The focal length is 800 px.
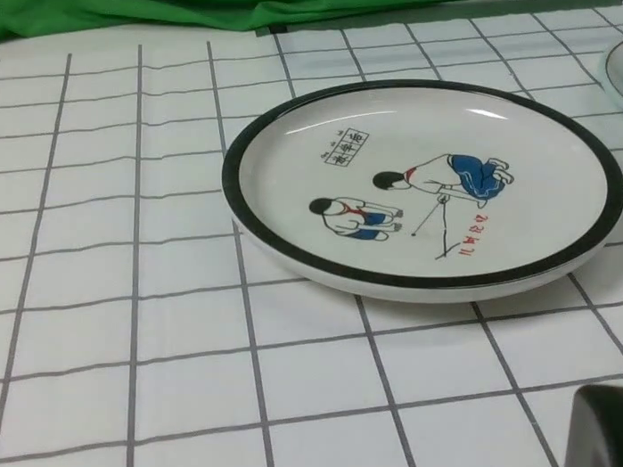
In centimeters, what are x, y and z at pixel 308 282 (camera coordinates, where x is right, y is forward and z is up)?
(-0.1, 34.9, -2.2)

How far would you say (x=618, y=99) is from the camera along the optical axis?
0.446 m

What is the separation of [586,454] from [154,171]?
34.9cm

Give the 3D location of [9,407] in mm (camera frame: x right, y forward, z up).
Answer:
(-111, 297, -64)

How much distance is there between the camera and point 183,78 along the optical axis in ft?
1.701

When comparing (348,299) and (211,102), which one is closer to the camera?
(348,299)

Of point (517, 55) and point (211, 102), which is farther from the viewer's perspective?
point (517, 55)

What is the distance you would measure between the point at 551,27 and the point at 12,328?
424mm

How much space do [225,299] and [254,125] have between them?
11.8 cm

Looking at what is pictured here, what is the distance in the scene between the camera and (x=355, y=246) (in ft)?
1.188

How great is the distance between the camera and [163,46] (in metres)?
0.561

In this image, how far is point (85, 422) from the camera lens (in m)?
0.290

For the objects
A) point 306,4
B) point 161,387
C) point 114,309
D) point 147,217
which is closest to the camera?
point 161,387

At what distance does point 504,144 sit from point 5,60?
0.337 meters

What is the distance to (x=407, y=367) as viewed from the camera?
0.309 metres

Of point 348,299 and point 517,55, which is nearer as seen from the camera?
point 348,299

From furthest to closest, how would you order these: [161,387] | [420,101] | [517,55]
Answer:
1. [517,55]
2. [420,101]
3. [161,387]

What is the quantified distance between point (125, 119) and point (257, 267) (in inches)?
6.48

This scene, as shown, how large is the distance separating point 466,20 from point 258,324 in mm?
349

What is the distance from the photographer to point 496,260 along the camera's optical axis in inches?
13.82

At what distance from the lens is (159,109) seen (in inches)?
19.20

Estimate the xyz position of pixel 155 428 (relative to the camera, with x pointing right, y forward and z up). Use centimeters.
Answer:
(-5.6, 28.8, -6.9)

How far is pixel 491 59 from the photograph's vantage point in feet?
1.750
